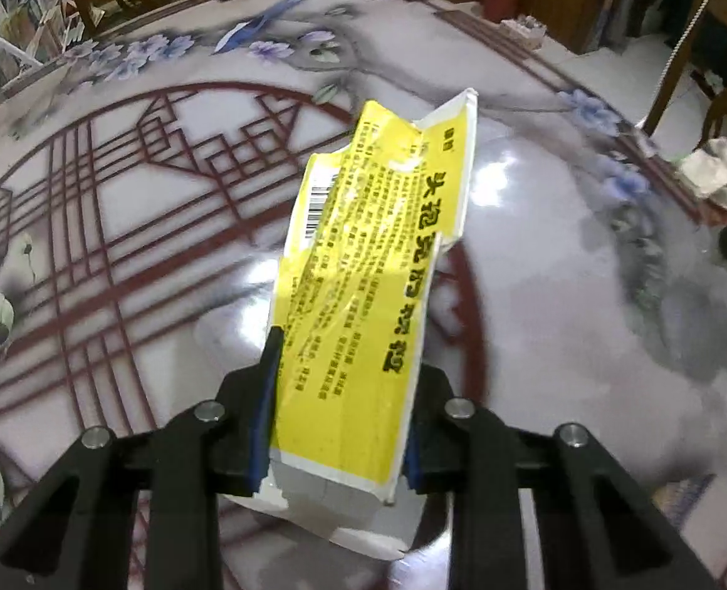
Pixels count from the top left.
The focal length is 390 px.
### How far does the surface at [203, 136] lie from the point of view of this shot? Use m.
It's roughly 0.246 metres from the lens.

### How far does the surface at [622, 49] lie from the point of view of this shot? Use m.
It's roughly 1.867 metres from the lens.

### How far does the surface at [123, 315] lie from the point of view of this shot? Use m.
It's roughly 0.184 metres from the lens.

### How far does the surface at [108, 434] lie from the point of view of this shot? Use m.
It's roughly 0.067 metres from the lens.

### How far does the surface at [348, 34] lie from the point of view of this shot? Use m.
It's roughly 0.317 metres from the lens.

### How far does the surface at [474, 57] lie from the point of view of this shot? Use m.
It's roughly 0.302 metres from the lens.

